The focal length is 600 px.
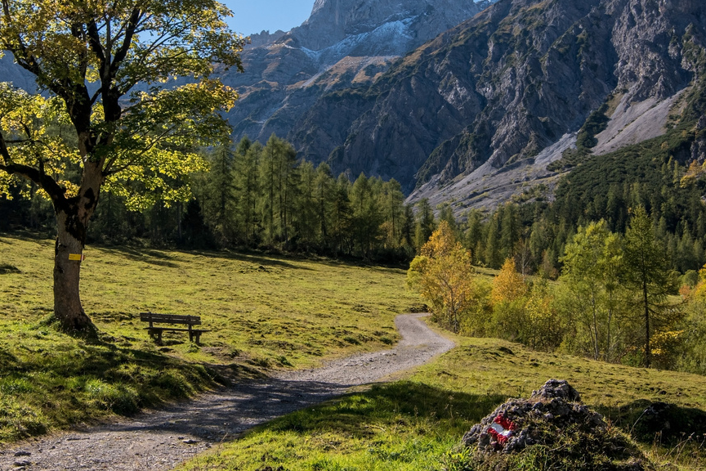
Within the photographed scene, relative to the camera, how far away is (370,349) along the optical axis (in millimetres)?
38029

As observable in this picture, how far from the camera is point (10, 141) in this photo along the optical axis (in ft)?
74.2

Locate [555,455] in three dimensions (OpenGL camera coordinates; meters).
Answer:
(2.85, -3.09, -9.41)

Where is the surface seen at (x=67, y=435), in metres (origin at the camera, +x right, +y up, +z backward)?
(-6.51, -4.48, -13.69)

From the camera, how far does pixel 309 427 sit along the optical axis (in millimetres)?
15308

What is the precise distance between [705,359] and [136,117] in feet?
222

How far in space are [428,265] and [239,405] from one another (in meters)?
49.8

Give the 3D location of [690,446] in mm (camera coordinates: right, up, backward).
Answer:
(8483, -5230, -16950)

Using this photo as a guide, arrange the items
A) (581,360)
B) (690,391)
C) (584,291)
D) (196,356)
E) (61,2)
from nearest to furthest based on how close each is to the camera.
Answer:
1. (61,2)
2. (196,356)
3. (690,391)
4. (581,360)
5. (584,291)

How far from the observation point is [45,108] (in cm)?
2101

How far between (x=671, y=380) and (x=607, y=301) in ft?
82.3

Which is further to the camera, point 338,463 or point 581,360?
point 581,360

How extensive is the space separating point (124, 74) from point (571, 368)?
1102 inches

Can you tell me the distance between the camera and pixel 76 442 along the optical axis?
1313cm

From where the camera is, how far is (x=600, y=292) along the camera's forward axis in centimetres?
5995

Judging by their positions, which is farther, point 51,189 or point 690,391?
point 690,391

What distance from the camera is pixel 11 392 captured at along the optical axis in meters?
14.7

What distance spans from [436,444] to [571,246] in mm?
50062

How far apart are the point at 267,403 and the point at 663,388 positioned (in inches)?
830

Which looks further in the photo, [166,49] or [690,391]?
[690,391]

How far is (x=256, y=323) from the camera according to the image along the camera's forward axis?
37128 mm

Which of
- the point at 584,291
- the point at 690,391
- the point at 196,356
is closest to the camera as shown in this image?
the point at 196,356

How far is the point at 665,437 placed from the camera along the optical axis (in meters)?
17.4
